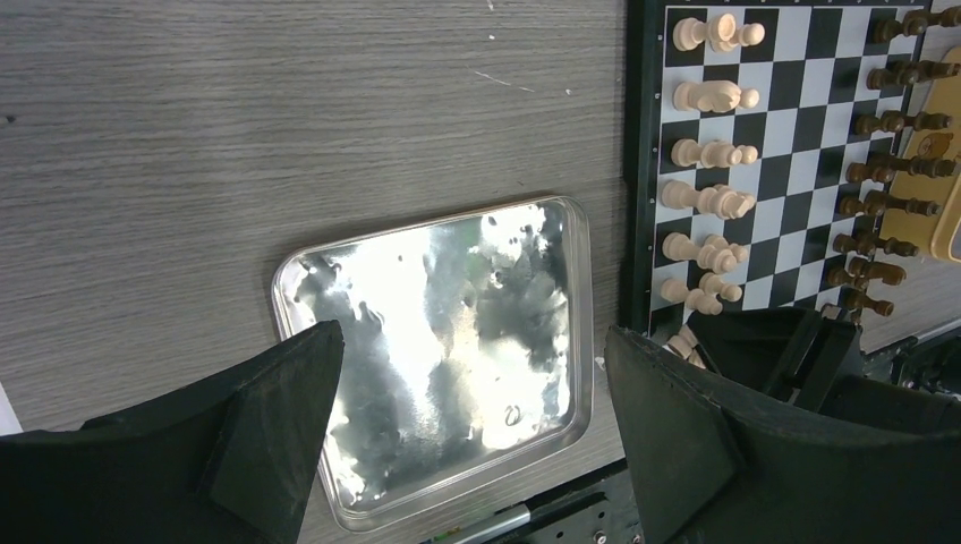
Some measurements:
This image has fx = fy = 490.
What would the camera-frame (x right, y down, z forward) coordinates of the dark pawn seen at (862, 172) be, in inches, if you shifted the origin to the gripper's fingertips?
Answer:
(12.0, -3.8, 9.2)
